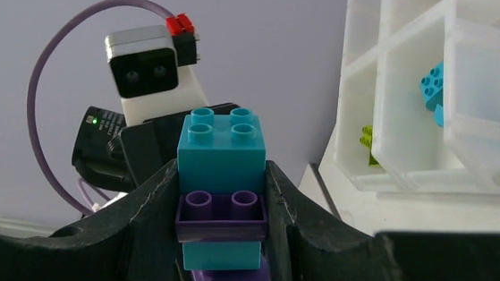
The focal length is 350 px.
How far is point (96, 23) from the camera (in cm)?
66.7
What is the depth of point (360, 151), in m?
0.53
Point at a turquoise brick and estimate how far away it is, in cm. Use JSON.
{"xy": [222, 152], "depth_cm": 12.3}
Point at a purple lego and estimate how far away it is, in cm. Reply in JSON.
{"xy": [233, 217], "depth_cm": 12.3}
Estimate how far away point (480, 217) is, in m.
0.35
